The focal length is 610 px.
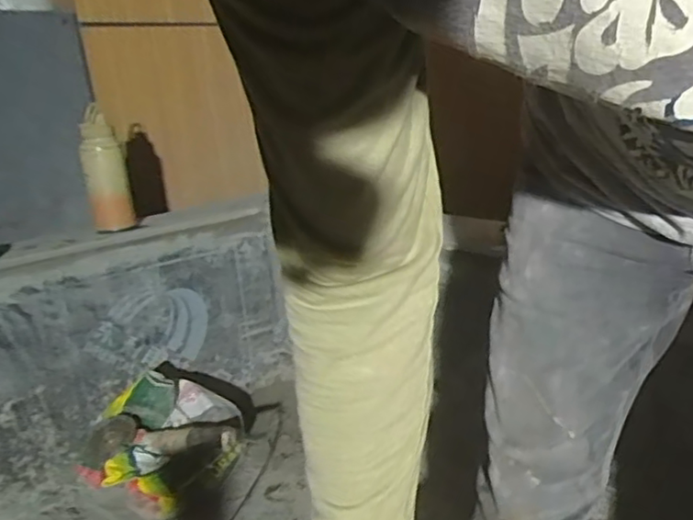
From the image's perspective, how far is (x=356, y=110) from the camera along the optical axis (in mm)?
268

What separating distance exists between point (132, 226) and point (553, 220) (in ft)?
3.950

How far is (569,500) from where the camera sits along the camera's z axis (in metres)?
0.548

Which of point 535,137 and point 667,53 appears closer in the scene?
point 667,53

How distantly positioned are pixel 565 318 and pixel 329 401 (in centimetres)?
24.9

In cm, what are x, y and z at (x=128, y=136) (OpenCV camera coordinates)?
(-63.3, -36.2, 186.3)

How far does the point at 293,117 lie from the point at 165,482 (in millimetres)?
1206

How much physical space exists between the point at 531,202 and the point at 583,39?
14.88 inches

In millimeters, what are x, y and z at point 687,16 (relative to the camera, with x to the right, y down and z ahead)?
(90, -64, 154)

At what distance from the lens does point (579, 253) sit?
500mm

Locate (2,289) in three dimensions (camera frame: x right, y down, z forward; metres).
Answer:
(-0.721, 0.064, 1.356)

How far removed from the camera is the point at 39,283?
4.530 feet

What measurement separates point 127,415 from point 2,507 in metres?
0.339

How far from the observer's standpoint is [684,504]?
37.95 inches

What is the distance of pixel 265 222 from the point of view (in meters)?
1.652

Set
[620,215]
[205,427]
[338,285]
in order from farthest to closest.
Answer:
[205,427]
[620,215]
[338,285]

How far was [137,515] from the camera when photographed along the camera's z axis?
1386 millimetres

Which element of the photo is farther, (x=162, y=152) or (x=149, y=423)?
(x=162, y=152)

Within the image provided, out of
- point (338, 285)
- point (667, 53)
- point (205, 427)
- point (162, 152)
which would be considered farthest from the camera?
point (162, 152)

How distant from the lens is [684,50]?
162 millimetres

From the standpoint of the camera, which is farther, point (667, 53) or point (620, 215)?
point (620, 215)

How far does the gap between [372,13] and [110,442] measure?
1317mm

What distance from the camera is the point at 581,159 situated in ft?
1.540
